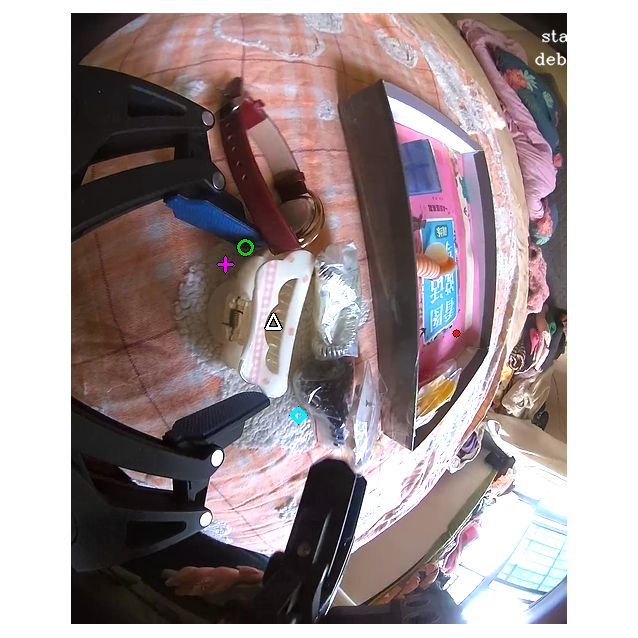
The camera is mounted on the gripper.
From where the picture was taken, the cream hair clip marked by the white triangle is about 10.7 centimetres away.
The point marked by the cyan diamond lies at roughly 15.9 centimetres from the camera.
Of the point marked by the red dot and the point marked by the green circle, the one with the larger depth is the point marked by the red dot.
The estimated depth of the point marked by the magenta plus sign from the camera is 10.7 centimetres.
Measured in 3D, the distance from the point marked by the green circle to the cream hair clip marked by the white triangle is 3.8 centimetres.
